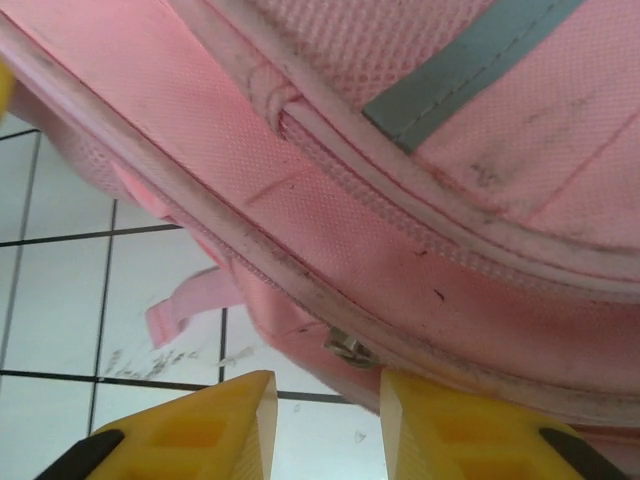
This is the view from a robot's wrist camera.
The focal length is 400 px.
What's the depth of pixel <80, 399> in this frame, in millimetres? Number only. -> 261
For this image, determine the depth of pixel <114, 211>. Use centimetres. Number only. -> 28.3
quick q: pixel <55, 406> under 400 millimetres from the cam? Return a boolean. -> true
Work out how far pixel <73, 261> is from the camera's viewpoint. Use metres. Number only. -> 0.289
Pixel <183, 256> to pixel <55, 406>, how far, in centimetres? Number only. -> 14.1
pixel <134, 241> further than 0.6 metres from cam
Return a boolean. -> false
